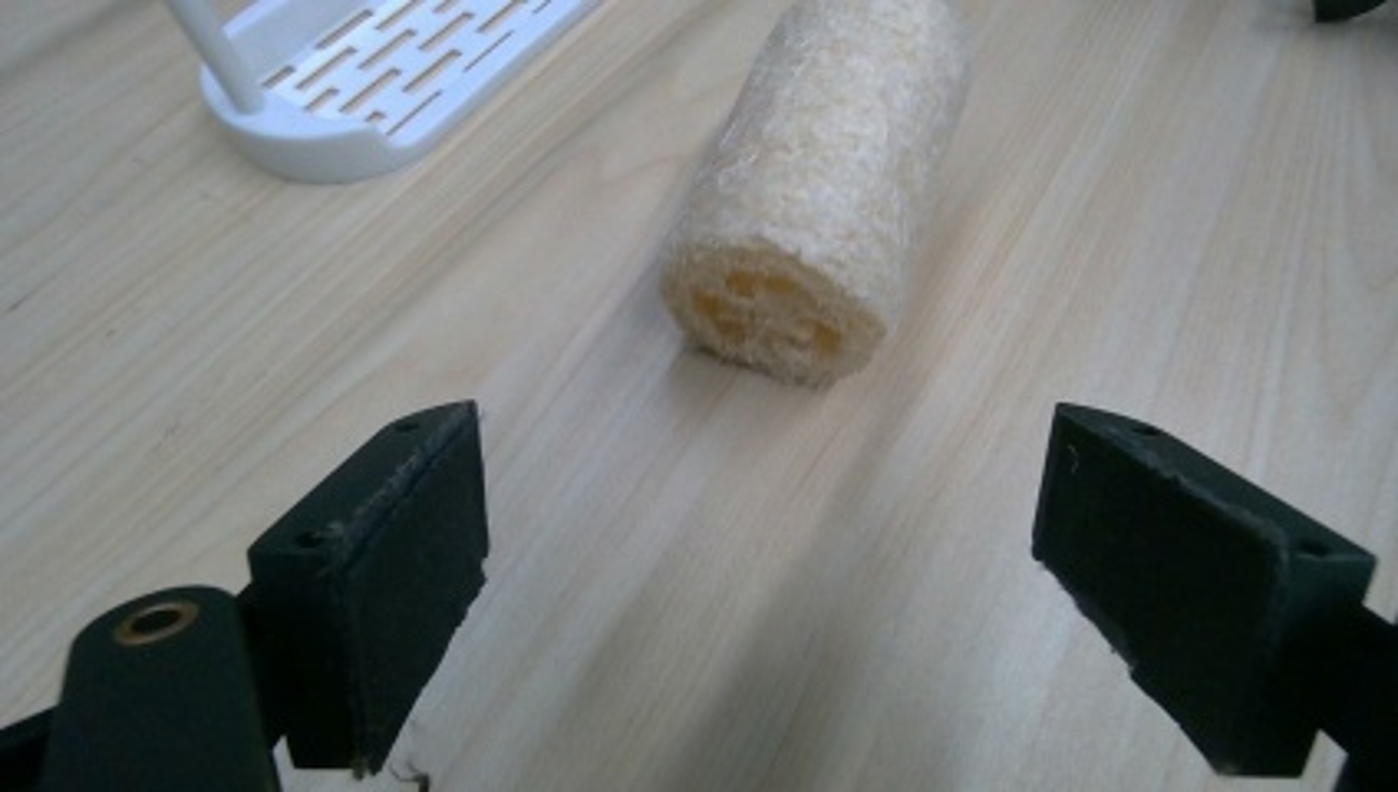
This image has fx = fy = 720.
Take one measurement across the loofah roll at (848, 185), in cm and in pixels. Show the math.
True span ~ 4.3 cm
Edge pixels: (715, 146), (924, 208)
Apparent span = sqrt((924 - 715)**2 + (208 - 146)**2) = 218 px
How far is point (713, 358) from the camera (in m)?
0.16
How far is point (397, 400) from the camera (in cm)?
15.7
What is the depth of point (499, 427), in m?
0.15
